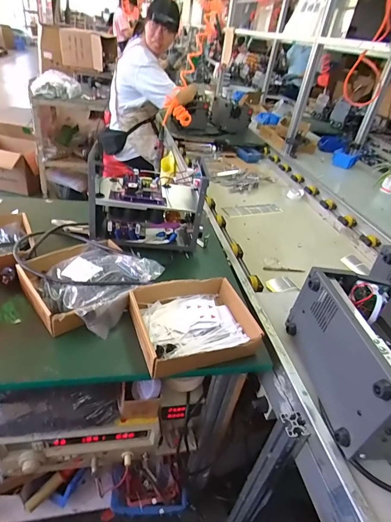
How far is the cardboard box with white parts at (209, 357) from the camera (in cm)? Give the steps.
Endpoints: (139, 344), (252, 315)
Actual size ≈ 22.8 cm
Size in pixels = √((252 - 139)² + (344 - 315)²) = 117 px
Focal length ≈ 330 px
Distance = focal length · actual size / size in pixels = 330 · 22.8 / 117 = 64.3 cm
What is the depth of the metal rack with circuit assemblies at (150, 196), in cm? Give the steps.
Endpoints: (165, 127), (165, 250)
Actual size ≈ 32.3 cm
Size in pixels = 250 - 127 = 123 px
Distance = focal length · actual size / size in pixels = 330 · 32.3 / 123 = 86.7 cm
